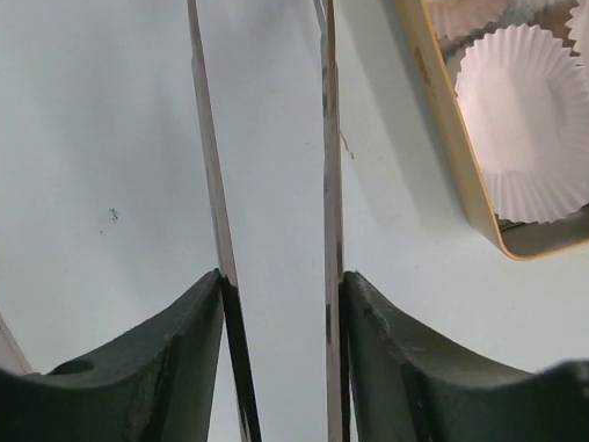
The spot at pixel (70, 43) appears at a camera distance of 24.5 cm.
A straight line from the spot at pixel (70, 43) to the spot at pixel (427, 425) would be 26.3 cm long.
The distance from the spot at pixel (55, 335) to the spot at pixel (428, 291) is 23.3 cm.
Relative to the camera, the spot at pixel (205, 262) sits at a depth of 26.5 cm.
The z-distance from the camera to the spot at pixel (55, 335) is 28.5 cm.
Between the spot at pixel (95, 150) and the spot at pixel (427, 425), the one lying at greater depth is the spot at pixel (95, 150).
